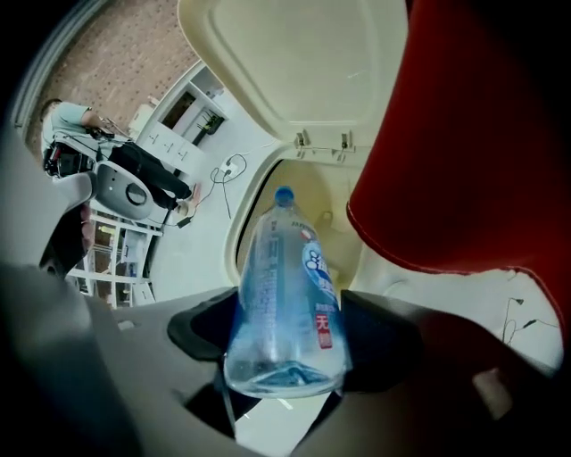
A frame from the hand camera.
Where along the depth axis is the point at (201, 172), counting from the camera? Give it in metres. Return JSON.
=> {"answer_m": 1.200}
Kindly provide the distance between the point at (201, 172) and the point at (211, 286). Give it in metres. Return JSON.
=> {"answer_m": 1.106}
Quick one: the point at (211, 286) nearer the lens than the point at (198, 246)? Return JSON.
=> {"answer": true}
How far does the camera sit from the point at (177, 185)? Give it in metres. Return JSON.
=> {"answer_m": 0.872}
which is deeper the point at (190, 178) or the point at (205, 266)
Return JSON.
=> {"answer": "point at (190, 178)"}
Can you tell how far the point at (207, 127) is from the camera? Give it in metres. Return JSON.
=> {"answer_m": 1.429}
